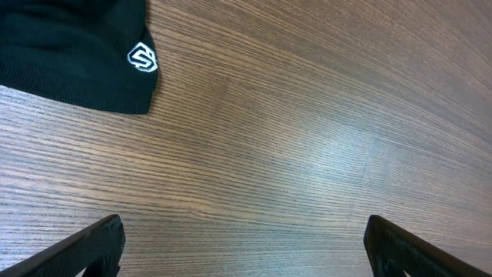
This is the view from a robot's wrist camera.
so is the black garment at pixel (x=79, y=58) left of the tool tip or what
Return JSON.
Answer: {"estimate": true}
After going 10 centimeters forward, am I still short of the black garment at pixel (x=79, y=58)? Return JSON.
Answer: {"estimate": false}
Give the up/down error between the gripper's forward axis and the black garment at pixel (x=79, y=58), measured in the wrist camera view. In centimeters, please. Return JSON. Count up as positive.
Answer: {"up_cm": 5.4}
